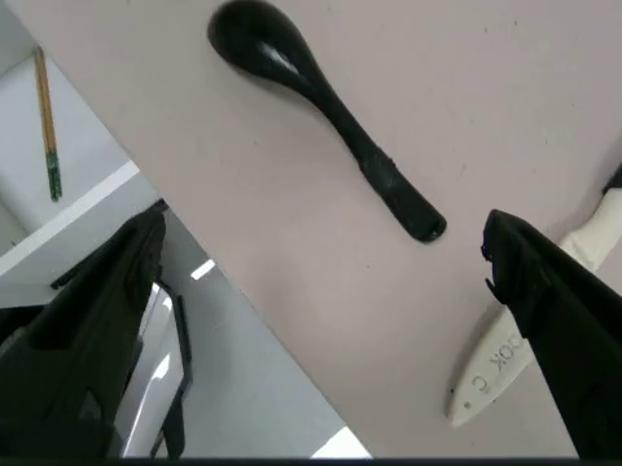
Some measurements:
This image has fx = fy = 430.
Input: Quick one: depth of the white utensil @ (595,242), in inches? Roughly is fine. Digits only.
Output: 9
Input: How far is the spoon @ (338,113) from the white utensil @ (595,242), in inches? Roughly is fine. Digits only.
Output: 6
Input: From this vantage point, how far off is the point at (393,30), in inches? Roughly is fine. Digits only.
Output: 9
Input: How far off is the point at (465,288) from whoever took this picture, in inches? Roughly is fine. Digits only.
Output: 9
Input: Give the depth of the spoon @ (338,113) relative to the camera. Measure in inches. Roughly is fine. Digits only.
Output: 8
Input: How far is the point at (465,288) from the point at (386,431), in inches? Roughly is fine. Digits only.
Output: 3
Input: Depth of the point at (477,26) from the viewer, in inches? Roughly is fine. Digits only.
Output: 10
